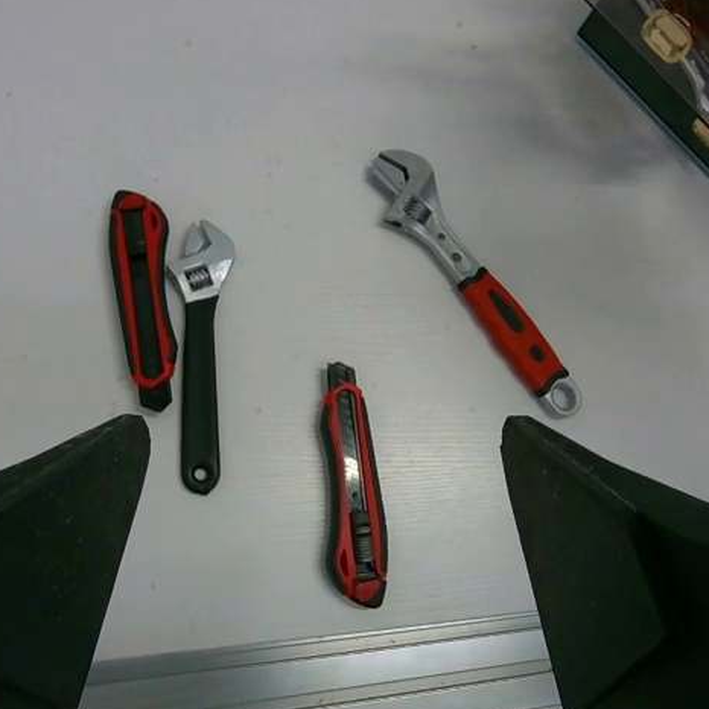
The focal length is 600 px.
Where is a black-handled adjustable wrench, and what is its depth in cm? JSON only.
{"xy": [200, 347], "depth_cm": 39.7}
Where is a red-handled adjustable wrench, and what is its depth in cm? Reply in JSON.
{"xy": [473, 279], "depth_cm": 45.3}
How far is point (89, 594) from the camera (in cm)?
11.7
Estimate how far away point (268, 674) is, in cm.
35.8
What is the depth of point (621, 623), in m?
0.09
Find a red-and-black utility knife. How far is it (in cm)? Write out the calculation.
Location: (355, 484)
Opposite edges: (348, 366), (359, 605)
Apparent size = sqrt((359 - 348)^2 + (605 - 366)^2) = 239 px
Actual size ≈ 15.4 cm
Distance from the camera = focal length * actual size / apparent size = 600 * 15.4 / 239 = 38.7 cm
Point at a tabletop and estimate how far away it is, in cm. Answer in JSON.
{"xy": [314, 111], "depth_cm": 48.1}
